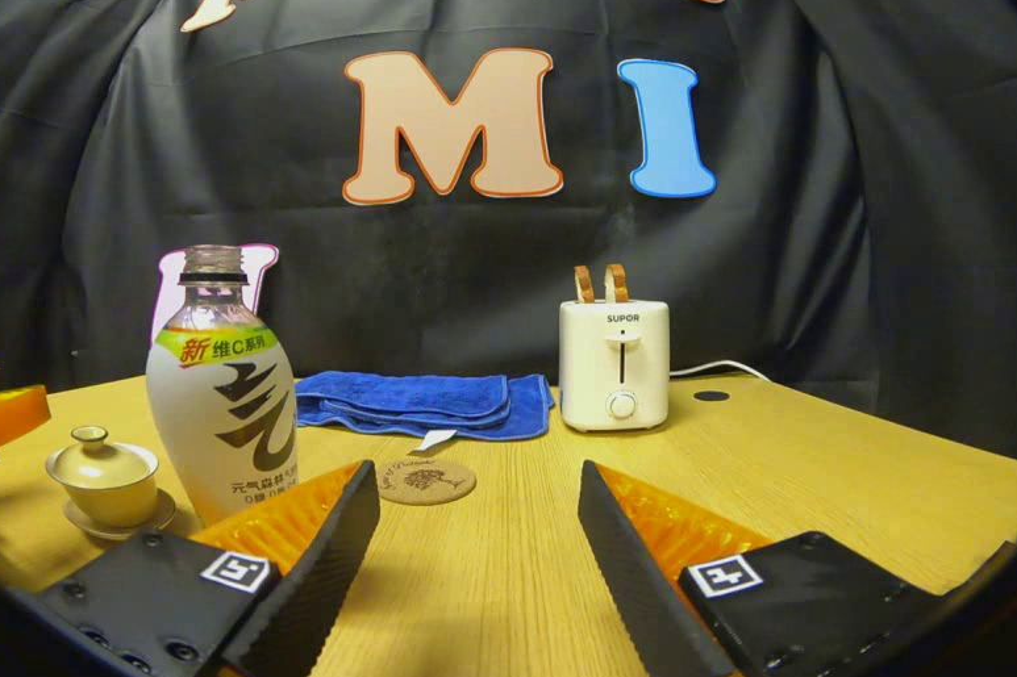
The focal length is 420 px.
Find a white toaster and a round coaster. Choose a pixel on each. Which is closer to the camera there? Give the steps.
White toaster: pixel (615, 362), depth ≈ 44.4 cm
Round coaster: pixel (426, 481), depth ≈ 35.8 cm
Comparison: 35.8 < 44.4
Answer: round coaster
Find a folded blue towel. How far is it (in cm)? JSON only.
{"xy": [424, 401], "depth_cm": 56.7}
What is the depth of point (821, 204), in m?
0.636
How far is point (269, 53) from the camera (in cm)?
68.7
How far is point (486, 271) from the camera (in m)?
0.736
